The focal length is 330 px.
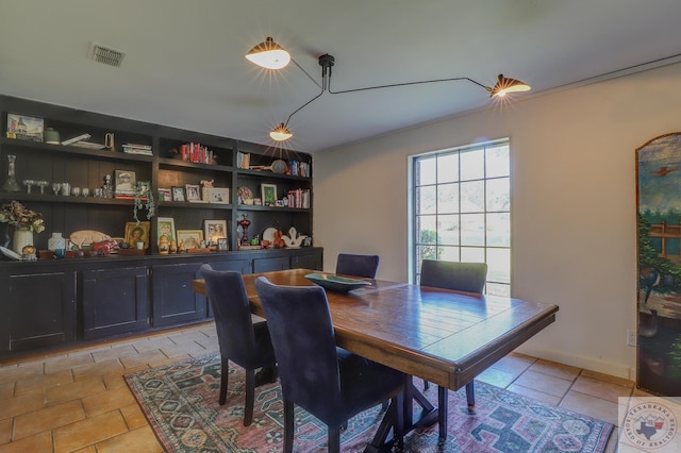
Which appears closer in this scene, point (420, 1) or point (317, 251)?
point (420, 1)

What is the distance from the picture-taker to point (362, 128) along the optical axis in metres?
3.96

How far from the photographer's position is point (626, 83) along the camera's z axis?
8.32ft

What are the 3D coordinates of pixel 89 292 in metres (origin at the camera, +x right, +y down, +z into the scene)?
(-2.42, 0.64, 3.23)

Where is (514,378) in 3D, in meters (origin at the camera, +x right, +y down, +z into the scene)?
(1.35, 1.18, 2.60)

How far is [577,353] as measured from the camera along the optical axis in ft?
9.09

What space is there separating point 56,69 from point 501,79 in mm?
3107

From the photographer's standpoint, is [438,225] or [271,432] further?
[438,225]

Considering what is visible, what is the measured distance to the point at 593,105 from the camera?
106 inches

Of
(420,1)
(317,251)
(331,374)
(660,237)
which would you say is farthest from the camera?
(317,251)

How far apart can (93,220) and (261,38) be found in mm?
2943

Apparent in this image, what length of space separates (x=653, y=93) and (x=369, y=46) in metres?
2.12

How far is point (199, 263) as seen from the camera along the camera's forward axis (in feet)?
12.8

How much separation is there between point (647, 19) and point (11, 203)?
4.98m

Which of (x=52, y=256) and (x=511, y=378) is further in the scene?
(x=52, y=256)

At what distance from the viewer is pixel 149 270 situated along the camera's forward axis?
3.59 meters

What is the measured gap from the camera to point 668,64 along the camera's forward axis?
2.35 meters

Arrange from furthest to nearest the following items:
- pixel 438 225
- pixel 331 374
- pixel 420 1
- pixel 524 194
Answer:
pixel 438 225 → pixel 524 194 → pixel 420 1 → pixel 331 374

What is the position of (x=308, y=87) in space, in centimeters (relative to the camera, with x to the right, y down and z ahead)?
(-27, -116, 278)

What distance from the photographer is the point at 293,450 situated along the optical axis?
5.69 feet

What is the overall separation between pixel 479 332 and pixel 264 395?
164 centimetres

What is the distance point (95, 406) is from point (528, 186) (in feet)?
12.3

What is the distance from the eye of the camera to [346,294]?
2168mm
